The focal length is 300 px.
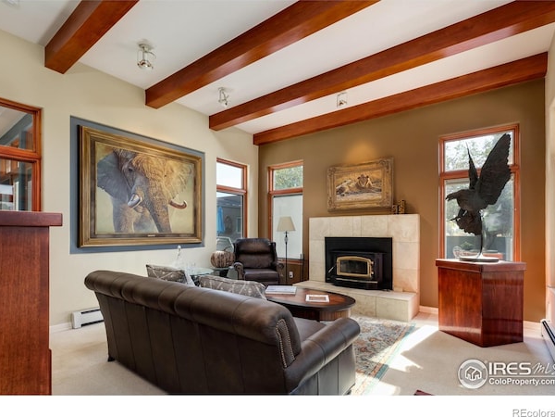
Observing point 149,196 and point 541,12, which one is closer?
point 541,12

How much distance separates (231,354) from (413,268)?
364 centimetres

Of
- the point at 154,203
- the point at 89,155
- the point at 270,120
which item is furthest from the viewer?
the point at 270,120

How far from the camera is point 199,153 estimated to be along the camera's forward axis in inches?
208

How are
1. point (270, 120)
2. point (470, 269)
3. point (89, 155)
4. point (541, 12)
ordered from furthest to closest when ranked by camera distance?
point (270, 120) > point (89, 155) > point (470, 269) > point (541, 12)

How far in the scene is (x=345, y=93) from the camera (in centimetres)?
455

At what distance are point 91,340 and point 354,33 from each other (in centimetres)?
426

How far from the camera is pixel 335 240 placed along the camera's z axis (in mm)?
5233

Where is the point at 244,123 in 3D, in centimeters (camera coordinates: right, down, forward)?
(-64, -164, 587)

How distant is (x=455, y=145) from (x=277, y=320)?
167 inches

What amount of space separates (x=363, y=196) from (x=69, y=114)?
434 cm

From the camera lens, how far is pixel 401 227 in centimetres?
457

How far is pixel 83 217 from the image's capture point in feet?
12.2

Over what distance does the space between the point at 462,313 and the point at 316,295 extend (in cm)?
162

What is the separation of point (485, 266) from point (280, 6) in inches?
128

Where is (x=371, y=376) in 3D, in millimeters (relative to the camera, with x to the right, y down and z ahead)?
(762, 1363, 2464)

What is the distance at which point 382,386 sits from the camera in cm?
232

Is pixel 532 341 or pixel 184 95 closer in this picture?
pixel 532 341

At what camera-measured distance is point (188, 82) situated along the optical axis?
382 cm

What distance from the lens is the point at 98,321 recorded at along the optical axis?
3816 mm

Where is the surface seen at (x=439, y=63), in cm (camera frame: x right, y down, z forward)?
(198, -177, 371)

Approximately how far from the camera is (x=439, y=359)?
283cm
